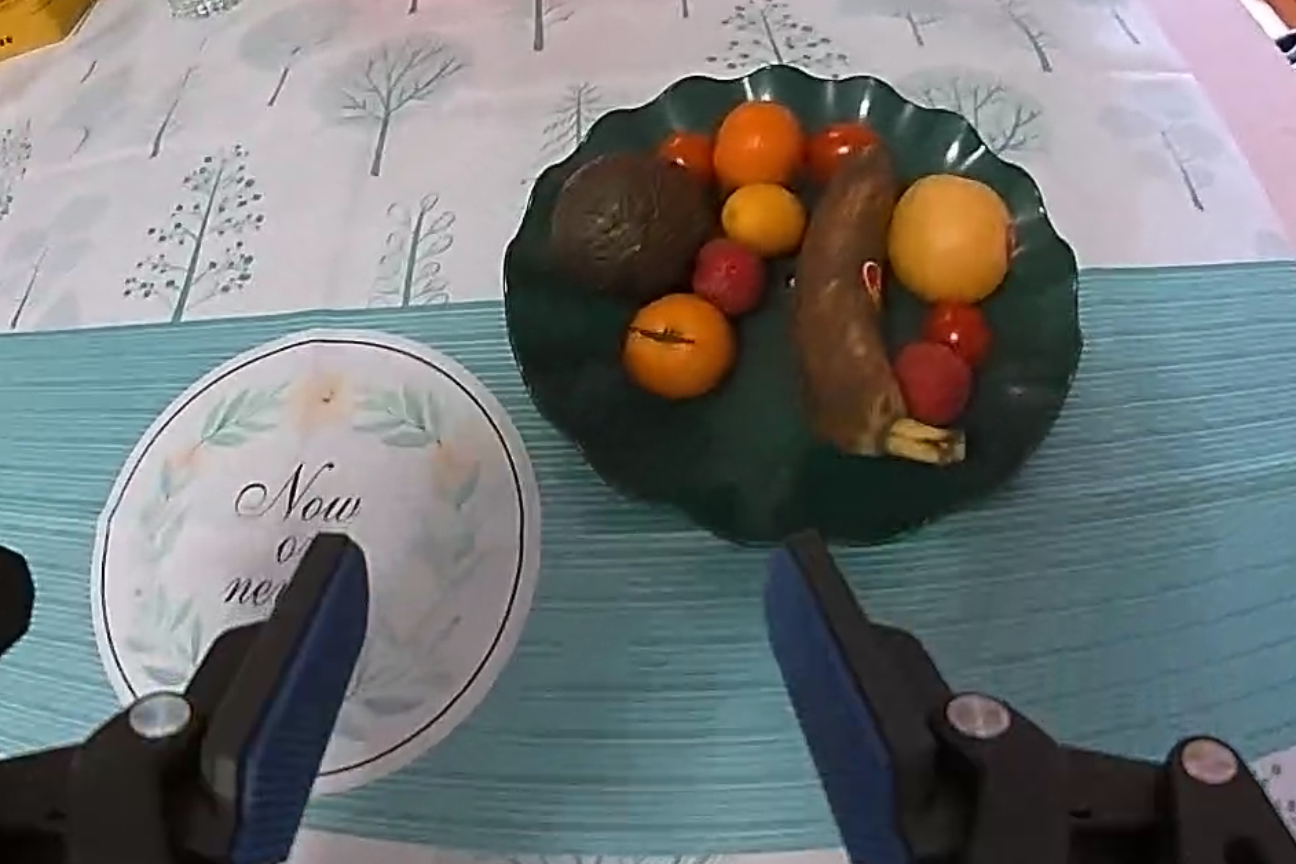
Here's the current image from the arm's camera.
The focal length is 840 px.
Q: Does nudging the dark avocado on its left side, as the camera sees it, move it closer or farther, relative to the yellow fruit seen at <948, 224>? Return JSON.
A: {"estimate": "closer"}
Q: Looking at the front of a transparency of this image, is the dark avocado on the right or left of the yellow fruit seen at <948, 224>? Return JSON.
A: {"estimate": "left"}
